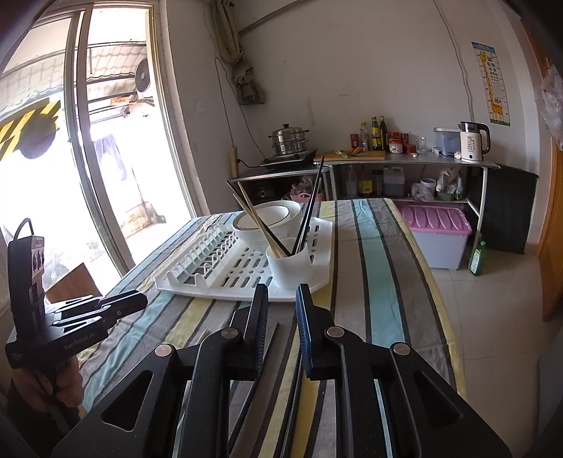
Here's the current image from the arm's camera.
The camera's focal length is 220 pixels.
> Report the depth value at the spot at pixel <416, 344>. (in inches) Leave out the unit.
8.0
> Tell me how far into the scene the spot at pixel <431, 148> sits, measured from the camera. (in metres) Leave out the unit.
1.194
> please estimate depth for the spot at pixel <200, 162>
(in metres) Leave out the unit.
1.295
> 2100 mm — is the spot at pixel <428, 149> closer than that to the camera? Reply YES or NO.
YES
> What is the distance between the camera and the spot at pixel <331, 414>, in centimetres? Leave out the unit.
16.1
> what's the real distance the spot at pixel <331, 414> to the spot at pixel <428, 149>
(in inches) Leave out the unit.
65.9
